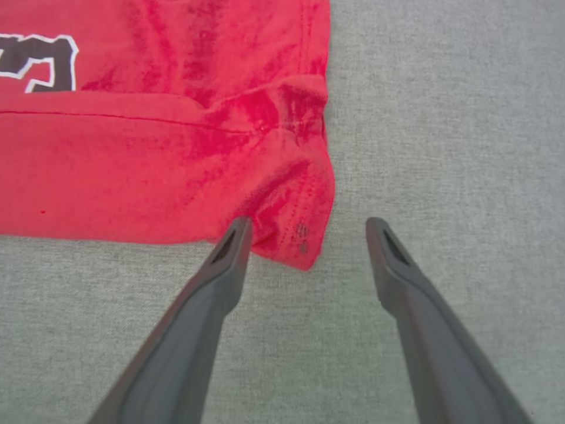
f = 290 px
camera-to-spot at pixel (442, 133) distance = 16 cm
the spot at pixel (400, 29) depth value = 17 cm
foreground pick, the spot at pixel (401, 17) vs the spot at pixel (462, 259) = the spot at pixel (462, 259)
